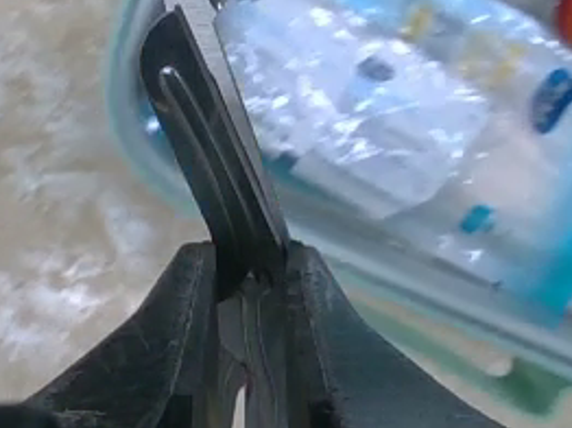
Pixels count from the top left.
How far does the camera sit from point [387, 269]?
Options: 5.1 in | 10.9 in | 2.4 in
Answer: 10.9 in
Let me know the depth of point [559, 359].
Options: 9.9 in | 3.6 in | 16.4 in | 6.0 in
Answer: 9.9 in
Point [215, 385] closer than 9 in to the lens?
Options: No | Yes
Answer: Yes
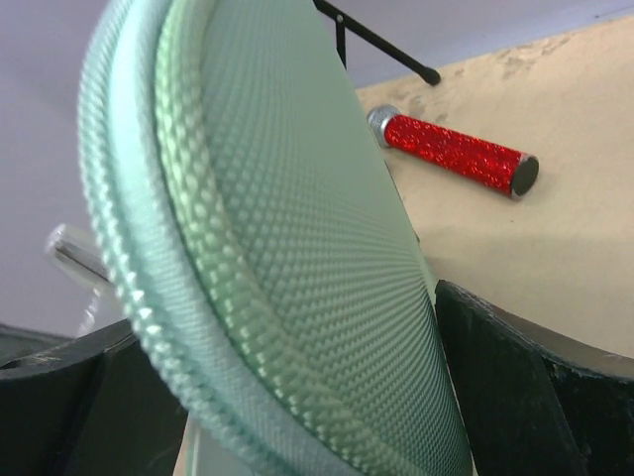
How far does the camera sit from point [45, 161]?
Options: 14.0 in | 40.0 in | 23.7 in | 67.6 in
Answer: 23.7 in
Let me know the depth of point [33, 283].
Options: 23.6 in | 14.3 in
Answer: 23.6 in
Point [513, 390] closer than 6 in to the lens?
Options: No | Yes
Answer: Yes
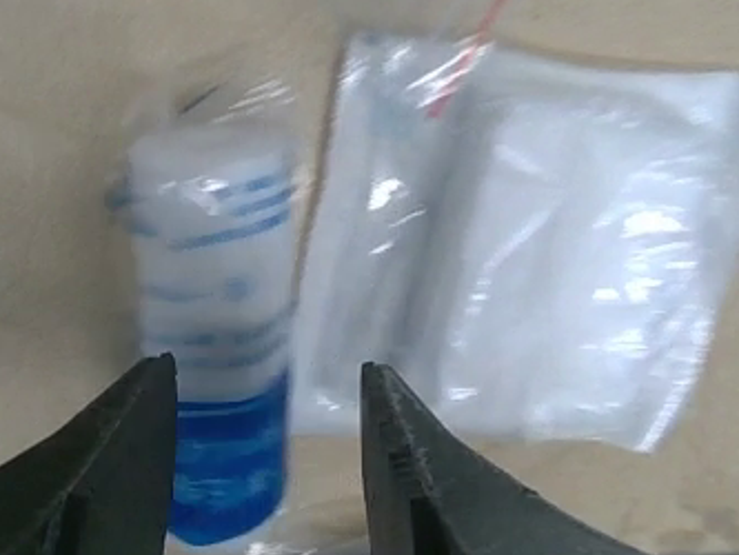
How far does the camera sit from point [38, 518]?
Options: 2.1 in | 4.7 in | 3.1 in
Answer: 3.1 in
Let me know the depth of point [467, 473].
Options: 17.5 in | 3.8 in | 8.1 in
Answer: 3.8 in
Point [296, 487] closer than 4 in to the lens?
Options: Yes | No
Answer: No
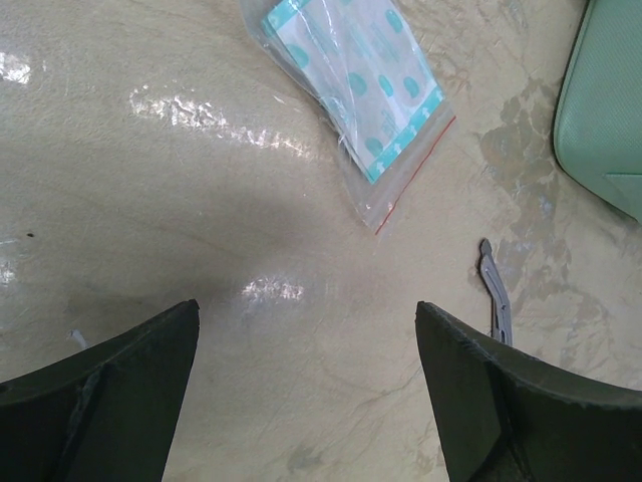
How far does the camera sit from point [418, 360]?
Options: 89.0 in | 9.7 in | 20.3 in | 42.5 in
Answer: 9.7 in
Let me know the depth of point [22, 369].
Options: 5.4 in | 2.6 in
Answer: 5.4 in
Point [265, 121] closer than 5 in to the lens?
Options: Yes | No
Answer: No
